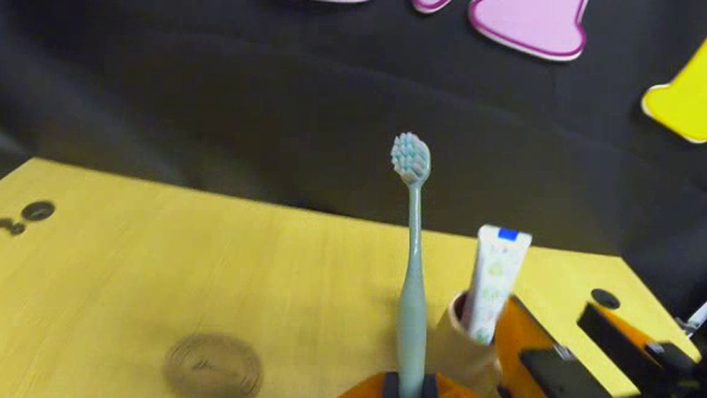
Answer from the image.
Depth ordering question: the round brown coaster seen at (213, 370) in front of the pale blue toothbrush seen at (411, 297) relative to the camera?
Nope.
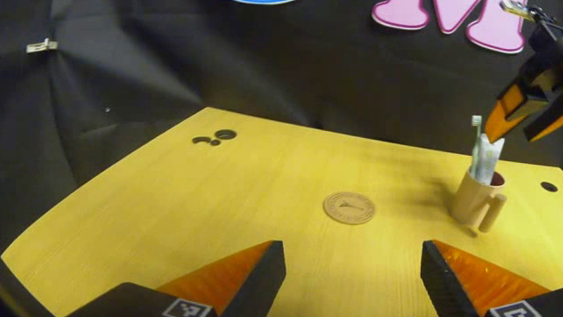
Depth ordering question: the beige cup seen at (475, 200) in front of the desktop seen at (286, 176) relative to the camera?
Yep.
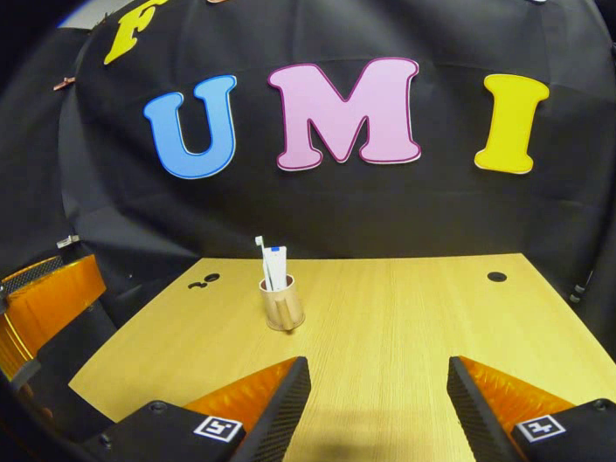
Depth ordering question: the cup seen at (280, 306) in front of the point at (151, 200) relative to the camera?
Yep.
